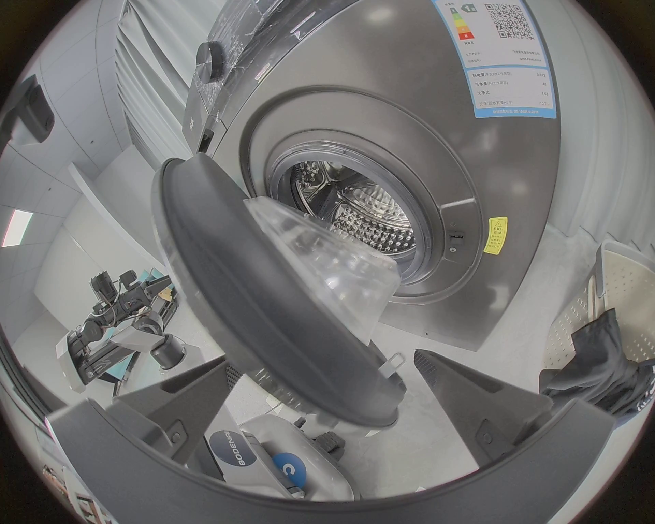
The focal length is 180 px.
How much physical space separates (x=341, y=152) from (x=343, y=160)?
1.0 centimetres

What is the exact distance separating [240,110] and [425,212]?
27.2 centimetres

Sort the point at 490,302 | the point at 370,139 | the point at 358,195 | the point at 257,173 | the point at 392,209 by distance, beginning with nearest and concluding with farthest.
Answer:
the point at 370,139
the point at 490,302
the point at 257,173
the point at 392,209
the point at 358,195

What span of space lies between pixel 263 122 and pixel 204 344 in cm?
149.6

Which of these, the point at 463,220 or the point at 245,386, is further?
the point at 245,386

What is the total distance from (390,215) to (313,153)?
1.275ft

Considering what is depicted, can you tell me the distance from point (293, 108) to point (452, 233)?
0.759 ft

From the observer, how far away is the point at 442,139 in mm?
111

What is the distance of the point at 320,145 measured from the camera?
0.19 meters

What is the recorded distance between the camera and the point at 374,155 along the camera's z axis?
0.546 ft

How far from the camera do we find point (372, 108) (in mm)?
123

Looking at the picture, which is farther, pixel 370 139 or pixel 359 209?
pixel 359 209

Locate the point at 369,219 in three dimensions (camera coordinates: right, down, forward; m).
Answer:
(0.136, -0.137, 0.563)

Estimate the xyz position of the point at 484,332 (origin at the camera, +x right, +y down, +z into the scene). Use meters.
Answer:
(0.330, 0.150, 0.287)

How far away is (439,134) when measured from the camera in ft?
0.36

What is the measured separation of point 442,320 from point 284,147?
1.483 ft

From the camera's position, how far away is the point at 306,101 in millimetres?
144

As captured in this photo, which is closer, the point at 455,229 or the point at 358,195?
the point at 455,229

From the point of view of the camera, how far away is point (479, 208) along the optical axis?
0.14 meters

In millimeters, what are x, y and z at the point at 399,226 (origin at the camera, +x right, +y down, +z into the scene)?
(208, -104, 491)

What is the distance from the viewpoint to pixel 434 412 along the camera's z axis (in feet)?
1.18

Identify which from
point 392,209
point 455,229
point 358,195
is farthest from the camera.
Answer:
point 358,195

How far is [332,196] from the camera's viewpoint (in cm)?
60.0
